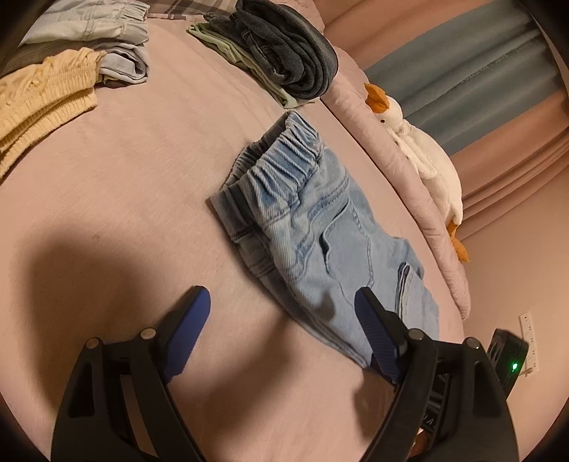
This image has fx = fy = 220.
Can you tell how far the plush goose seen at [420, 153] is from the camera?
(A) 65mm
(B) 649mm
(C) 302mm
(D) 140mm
(B) 649mm

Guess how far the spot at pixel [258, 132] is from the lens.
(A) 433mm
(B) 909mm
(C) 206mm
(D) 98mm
(C) 206mm

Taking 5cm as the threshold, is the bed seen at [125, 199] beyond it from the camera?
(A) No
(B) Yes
(B) Yes

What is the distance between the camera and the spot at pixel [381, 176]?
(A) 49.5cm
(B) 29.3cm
(A) 49.5cm

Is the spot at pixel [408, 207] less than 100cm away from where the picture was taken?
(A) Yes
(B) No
(A) Yes

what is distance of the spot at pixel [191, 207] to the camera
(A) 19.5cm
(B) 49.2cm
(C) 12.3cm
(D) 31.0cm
(C) 12.3cm

